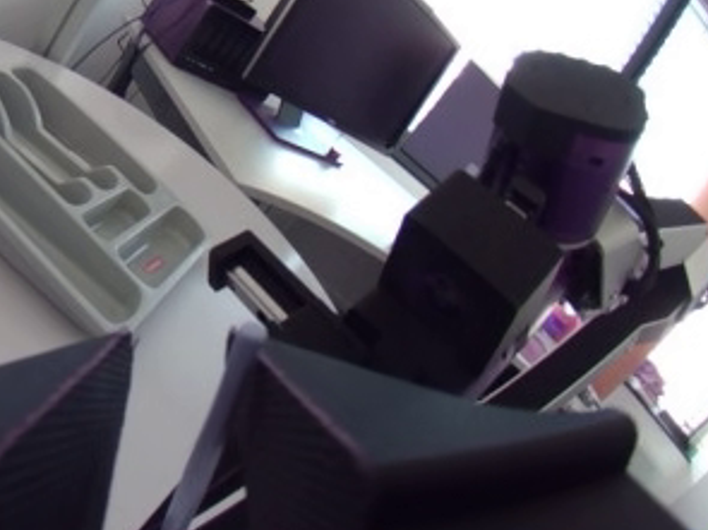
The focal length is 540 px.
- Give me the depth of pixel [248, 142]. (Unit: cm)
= 119.9
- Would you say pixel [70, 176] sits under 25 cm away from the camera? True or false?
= false
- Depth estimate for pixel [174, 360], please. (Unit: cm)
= 51.1
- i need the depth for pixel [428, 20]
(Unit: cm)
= 143.2
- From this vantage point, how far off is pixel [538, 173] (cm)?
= 17.6
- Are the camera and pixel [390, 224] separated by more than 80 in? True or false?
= false
